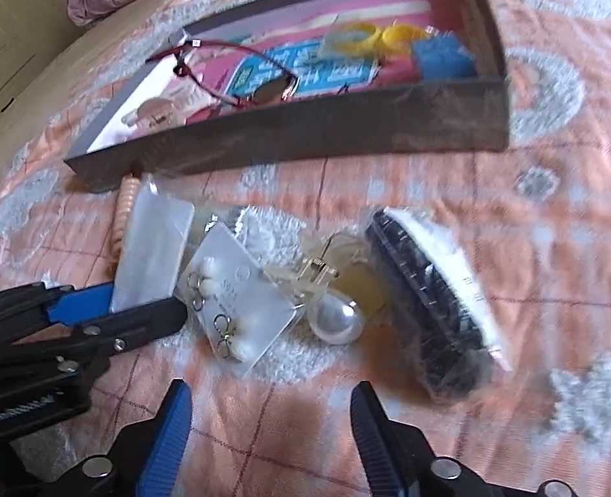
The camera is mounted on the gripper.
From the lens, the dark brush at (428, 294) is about 12.3 cm away.
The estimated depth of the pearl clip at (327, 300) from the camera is 14.5 cm.
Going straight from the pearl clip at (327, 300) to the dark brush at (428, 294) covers 3.9 cm.
